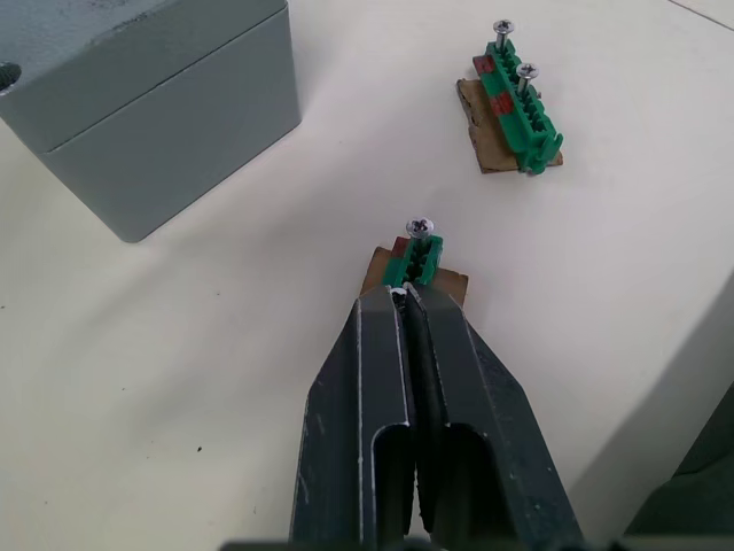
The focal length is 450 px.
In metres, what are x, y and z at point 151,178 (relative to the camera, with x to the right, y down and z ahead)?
(-0.060, -0.026, 0.124)

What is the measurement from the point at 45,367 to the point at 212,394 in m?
0.044

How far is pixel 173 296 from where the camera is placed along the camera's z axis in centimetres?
12.3

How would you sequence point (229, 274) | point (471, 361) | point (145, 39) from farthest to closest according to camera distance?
point (229, 274)
point (145, 39)
point (471, 361)

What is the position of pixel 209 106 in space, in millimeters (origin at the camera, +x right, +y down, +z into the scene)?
(-43, -45, 121)

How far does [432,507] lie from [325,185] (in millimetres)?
99

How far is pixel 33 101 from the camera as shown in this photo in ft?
0.296

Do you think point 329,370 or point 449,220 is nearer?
point 329,370

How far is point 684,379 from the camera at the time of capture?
0.112m

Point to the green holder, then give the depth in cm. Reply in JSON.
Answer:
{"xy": [413, 258], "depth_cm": 12.1}

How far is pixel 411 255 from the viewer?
0.120 m

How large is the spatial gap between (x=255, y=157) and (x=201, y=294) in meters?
0.049

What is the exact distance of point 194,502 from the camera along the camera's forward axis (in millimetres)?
101

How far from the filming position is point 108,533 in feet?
0.320

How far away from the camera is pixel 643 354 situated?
0.114 m

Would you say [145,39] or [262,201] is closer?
[145,39]

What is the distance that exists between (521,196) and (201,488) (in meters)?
0.118

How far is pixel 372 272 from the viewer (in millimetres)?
126
